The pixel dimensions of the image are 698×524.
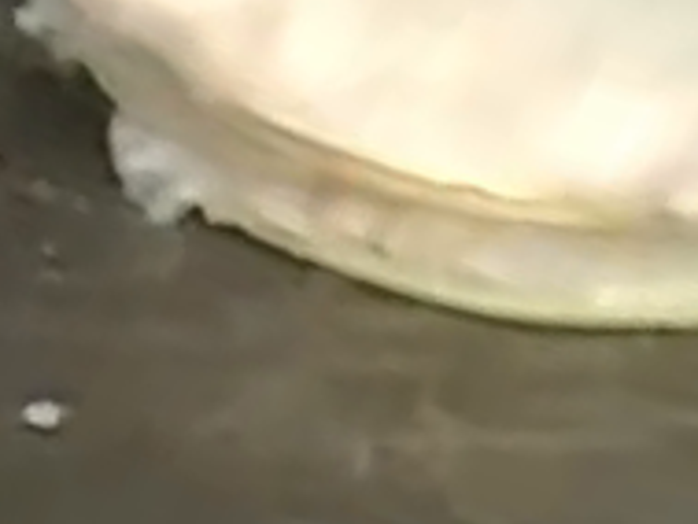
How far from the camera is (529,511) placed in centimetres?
37.3

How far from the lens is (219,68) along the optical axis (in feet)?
1.312

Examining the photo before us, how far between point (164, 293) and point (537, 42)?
0.091 m

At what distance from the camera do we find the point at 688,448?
38.8cm

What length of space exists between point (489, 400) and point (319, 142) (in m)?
0.059

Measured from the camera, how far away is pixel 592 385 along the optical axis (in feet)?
1.313

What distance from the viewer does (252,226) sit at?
42.8 cm

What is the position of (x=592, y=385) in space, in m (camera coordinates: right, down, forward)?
(0.047, 0.024, 0.400)

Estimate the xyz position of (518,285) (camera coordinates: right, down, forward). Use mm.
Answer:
(34, 5, 413)

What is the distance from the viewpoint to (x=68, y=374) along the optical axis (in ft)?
1.322

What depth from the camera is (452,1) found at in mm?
410

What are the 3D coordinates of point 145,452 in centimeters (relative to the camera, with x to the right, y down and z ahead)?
(-3.7, 3.5, 39.1)

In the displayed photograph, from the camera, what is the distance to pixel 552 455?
386 millimetres

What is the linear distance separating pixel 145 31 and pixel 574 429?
0.370 feet

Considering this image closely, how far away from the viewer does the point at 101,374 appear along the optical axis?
0.403 m
